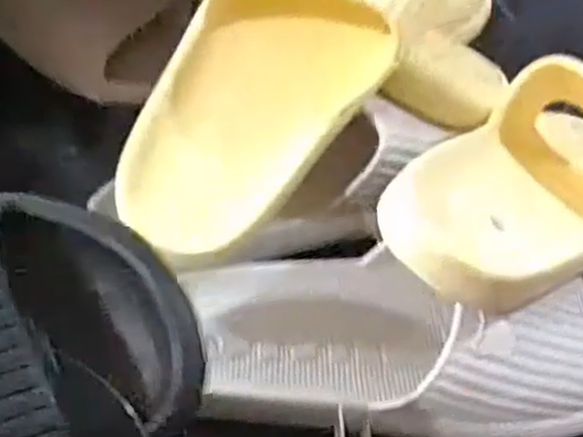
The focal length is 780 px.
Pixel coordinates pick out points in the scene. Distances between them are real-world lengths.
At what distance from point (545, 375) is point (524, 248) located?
6.2 cm

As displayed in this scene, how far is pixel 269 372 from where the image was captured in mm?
366

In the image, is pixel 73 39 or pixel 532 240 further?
pixel 73 39

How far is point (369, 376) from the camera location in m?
0.371

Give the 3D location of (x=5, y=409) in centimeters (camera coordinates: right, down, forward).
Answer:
(-8.6, 5.7, 22.6)

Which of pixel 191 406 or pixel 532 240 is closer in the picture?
pixel 191 406

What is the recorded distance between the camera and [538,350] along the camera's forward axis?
35.4cm

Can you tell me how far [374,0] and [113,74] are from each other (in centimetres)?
22.5

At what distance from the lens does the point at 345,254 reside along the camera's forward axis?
1.370ft

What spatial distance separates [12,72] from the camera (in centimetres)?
50.9

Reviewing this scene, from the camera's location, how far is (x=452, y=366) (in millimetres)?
340

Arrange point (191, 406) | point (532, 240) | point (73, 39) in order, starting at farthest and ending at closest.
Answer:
point (73, 39)
point (532, 240)
point (191, 406)

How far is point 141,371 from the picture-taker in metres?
0.251

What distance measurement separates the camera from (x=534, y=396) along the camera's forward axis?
35.0cm

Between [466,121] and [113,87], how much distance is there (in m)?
0.244

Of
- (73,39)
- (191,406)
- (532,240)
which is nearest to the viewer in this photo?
(191,406)

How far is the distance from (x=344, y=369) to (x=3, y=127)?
28.0cm

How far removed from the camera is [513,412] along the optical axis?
0.346 meters

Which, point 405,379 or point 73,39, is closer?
point 405,379

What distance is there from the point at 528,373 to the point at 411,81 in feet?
0.560

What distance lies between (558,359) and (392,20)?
176 mm

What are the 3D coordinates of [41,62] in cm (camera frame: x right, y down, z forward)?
(-16.4, -10.1, 52.1)

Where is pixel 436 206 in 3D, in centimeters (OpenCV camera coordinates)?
(6.0, -0.4, 32.7)
